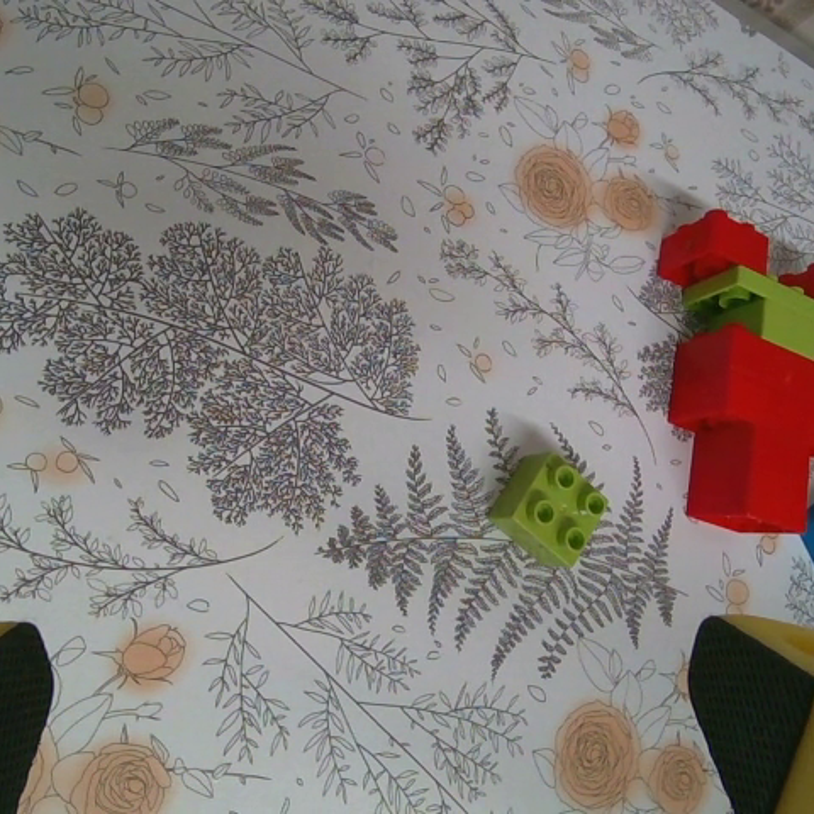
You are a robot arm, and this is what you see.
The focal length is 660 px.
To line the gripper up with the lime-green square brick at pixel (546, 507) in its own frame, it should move 68 millimeters right and 68 millimeters down.
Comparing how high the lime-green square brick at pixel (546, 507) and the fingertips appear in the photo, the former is higher.
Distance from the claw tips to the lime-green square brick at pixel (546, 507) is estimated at 165 millimeters.
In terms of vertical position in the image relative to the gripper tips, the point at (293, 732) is further down.
